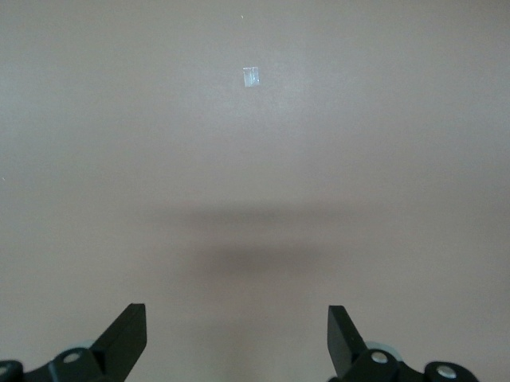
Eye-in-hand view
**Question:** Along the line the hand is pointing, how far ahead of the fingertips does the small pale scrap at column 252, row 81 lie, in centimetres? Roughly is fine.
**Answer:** 37 cm

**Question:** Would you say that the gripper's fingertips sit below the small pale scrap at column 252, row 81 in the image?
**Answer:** yes

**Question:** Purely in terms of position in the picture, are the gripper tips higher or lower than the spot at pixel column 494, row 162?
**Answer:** lower

